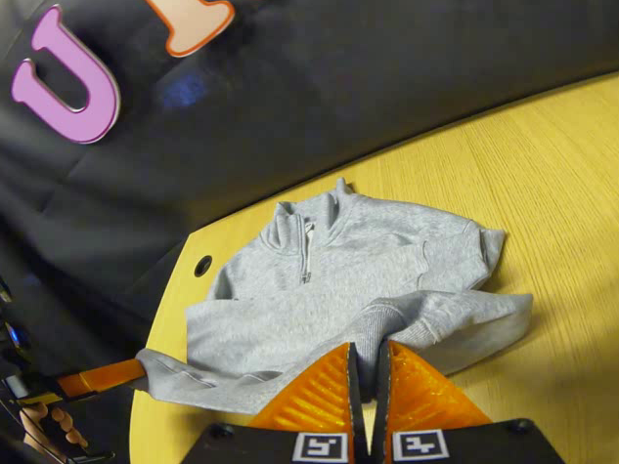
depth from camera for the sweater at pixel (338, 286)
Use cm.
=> 35.1 cm
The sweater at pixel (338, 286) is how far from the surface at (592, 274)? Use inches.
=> 10.6 in
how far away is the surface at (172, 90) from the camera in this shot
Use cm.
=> 44.4 cm
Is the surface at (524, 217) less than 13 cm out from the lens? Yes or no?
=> No
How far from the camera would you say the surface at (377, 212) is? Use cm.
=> 38.5 cm
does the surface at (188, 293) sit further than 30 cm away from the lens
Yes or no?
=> Yes
